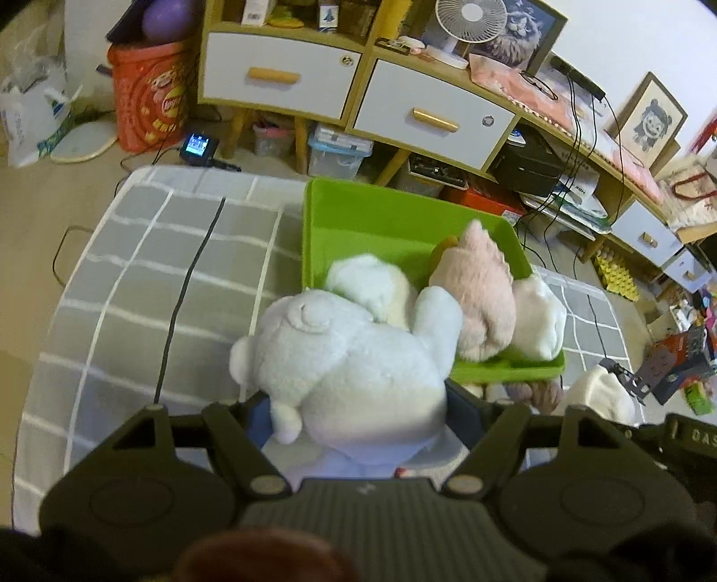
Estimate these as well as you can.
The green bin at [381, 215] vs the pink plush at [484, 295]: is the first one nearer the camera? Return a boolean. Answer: False
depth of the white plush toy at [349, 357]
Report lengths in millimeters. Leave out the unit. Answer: 120
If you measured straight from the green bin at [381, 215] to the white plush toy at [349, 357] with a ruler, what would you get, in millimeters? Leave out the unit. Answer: 271
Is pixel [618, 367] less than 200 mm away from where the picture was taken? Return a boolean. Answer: False
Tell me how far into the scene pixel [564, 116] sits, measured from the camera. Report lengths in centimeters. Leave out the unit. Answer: 68.5
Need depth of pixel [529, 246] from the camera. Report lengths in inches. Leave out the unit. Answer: 40.8
